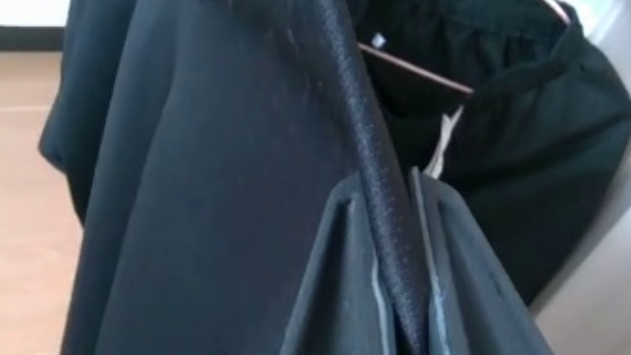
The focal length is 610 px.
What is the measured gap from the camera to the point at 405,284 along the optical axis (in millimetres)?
97

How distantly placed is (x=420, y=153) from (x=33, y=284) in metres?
1.12

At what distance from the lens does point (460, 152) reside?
2.053ft

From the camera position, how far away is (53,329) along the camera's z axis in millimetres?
1331

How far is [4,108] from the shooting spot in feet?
5.78

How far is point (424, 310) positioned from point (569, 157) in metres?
0.56

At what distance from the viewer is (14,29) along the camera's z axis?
6.279 feet

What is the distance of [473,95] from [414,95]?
0.06 metres

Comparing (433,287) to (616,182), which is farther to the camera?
(616,182)

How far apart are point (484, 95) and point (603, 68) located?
11.0 cm

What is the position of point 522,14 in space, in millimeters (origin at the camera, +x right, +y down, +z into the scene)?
(192, -150, 562)

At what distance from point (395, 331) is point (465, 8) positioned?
0.53m

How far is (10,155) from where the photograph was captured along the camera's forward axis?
164.8cm

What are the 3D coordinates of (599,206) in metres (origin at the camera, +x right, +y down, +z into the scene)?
(0.305, 0.031, 0.634)

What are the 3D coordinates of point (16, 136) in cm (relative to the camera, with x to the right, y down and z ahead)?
(-81.1, -10.8, 170.2)

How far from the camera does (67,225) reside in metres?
1.54

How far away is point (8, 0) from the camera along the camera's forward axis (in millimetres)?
1876

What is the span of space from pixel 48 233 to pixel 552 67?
1.32m

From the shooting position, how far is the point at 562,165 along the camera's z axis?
610 millimetres
